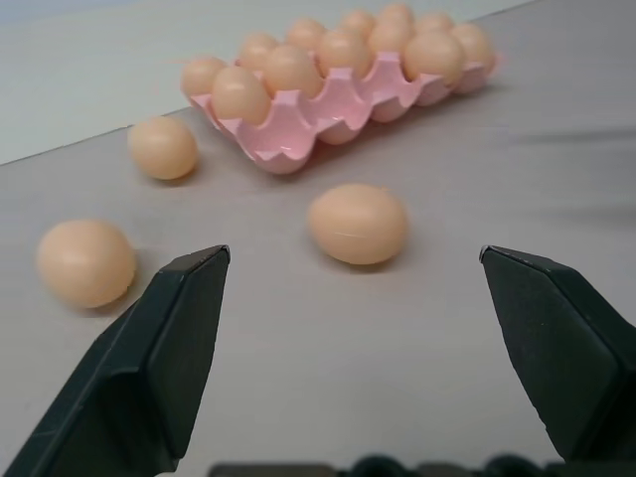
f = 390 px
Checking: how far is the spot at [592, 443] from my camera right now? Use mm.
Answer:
65 mm
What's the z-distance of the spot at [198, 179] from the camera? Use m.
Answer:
0.255 m
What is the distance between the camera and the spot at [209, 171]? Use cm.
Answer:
26.1 cm
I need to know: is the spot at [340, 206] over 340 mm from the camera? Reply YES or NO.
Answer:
NO
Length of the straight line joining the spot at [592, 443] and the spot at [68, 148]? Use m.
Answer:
0.334 m
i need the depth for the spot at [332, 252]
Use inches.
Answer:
7.6 in
